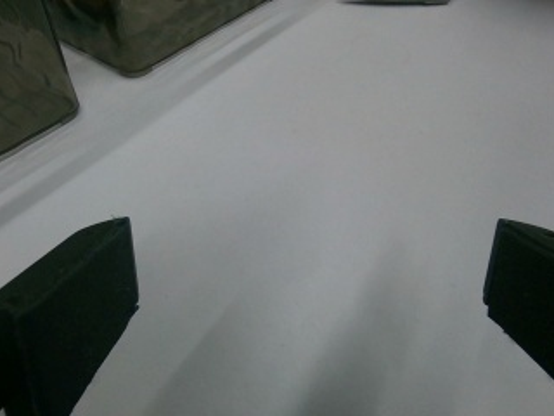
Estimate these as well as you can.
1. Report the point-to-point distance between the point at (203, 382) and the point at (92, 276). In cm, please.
Just about 6.6 cm.
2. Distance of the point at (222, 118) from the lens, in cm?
Around 19.5 cm.
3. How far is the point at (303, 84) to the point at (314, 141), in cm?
Straight line: 4.9 cm.
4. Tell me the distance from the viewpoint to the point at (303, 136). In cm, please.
The depth is 19.4 cm.
